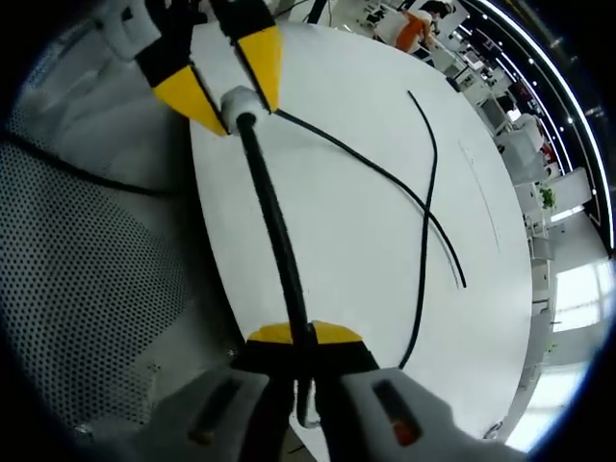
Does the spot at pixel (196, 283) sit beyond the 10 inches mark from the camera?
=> No
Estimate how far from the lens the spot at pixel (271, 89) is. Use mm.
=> 86 millimeters.
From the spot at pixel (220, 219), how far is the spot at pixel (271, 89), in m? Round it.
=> I'd say 0.12 meters.
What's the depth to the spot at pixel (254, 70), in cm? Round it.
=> Looks like 7 centimeters.
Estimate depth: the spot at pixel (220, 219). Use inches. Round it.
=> Maybe 7 inches.
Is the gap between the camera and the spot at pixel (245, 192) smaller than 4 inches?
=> No
